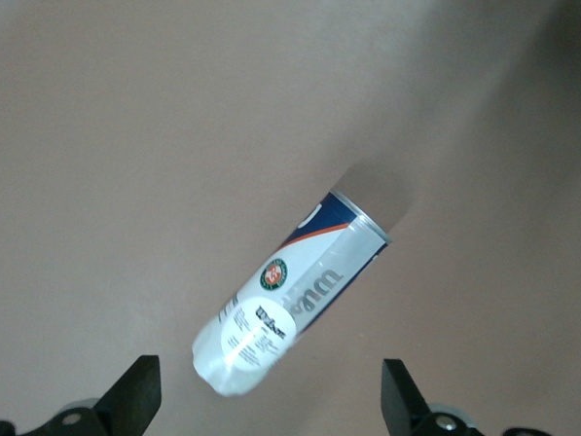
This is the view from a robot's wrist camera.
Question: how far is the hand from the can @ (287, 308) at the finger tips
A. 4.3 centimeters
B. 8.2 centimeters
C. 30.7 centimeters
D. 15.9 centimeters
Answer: D. 15.9 centimeters

